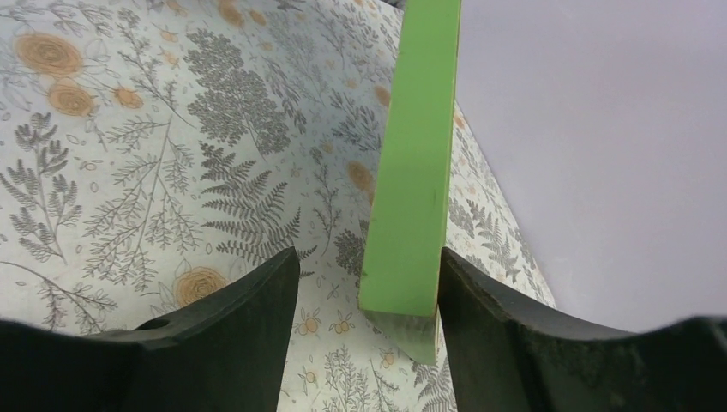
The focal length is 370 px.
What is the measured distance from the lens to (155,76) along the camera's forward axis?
0.331 metres

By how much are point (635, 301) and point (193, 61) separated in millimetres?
711

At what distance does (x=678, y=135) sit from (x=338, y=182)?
50.0cm

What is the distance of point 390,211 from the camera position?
4.36 inches

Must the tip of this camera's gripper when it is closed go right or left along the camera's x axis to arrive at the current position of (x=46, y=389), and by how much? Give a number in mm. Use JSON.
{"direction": "left", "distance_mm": 32}

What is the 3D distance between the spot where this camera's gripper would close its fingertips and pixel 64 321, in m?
0.201

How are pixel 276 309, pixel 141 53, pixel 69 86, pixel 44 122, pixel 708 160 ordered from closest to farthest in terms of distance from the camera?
pixel 276 309 < pixel 44 122 < pixel 69 86 < pixel 141 53 < pixel 708 160

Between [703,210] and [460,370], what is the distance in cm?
61.3

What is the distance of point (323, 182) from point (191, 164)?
0.141 metres

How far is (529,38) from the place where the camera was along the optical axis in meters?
0.650

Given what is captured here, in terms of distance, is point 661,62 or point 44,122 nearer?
point 44,122

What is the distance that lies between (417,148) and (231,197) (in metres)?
0.253

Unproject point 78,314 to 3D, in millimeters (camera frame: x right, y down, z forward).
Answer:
(-179, 64, 227)

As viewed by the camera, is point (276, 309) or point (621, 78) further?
point (621, 78)

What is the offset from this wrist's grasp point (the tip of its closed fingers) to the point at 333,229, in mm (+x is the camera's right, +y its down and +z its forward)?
(-34, 2, 244)

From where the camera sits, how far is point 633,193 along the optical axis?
0.576m

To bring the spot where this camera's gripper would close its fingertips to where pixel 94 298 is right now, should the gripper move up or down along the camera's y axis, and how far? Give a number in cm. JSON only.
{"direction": "down", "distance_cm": 3.8}

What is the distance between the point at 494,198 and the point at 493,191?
0.051ft

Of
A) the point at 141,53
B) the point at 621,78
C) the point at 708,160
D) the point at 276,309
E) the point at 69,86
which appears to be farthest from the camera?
the point at 621,78

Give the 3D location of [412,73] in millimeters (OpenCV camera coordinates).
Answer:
(16, -48, 130)

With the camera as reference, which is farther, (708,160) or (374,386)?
(708,160)

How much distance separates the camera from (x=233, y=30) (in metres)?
0.421

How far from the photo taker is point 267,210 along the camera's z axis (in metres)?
0.348

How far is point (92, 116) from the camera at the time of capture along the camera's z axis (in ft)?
0.921

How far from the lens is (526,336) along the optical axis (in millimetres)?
64

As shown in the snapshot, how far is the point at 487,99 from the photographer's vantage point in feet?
2.350

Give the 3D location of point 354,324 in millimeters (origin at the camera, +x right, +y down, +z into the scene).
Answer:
(-12, 111, 359)
